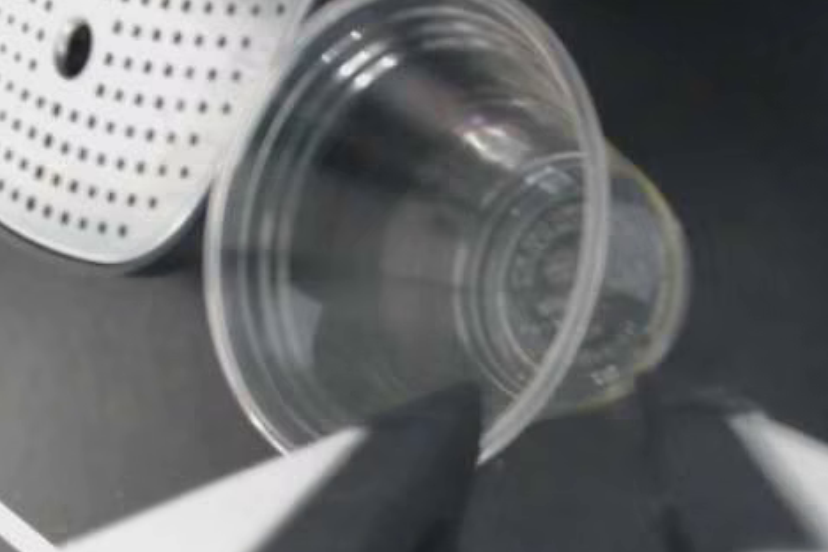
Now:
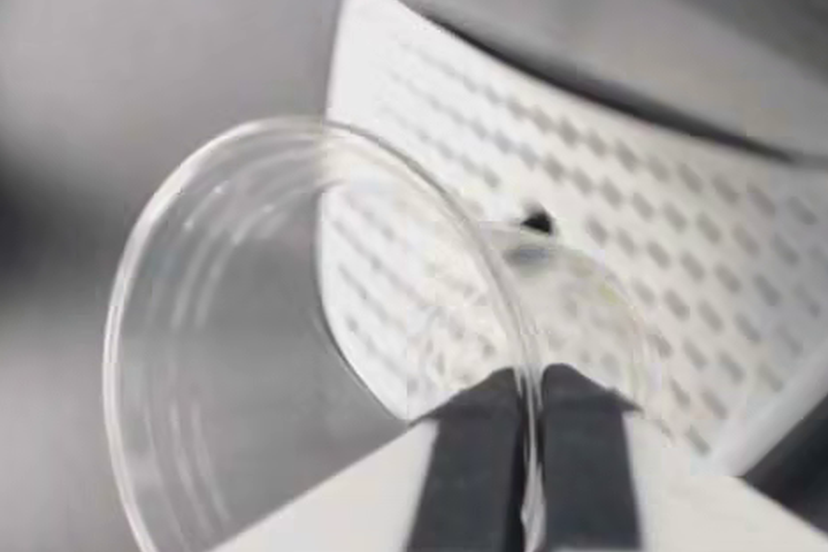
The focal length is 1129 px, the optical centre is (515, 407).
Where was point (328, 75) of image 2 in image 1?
out of view
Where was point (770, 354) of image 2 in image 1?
[223, 83]
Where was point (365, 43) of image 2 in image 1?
out of view
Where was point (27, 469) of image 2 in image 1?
out of view
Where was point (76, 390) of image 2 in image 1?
out of view
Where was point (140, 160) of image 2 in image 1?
out of view
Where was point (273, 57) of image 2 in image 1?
out of view
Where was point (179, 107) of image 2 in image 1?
out of view
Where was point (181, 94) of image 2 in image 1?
out of view
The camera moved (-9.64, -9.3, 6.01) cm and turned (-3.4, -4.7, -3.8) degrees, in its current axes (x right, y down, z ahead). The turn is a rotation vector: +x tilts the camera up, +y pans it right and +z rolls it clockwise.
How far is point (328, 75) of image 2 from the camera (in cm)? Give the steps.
Match in image 1: out of view, so can't triangulate
Depth ~ 35.8 cm
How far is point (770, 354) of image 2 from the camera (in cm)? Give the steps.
Match in image 1: (223, 83)
Lens distortion: small
Without the rotation = (223, 83) rotated by (3.4, 4.7, 3.8) degrees = (339, 0)
Shift in x = 339 - 770 = -431 px
Pixels from centre = 339 - 515 = -176 px
Depth = (focal length * move right - pixels from centre * move ahead) / shift = (1129 * (-9.64) - (-176) * 6.01) / (-431) = (-10883.56 - (-1057.76)) / (-431) = -9825.8 / (-431) = 22.8 cm
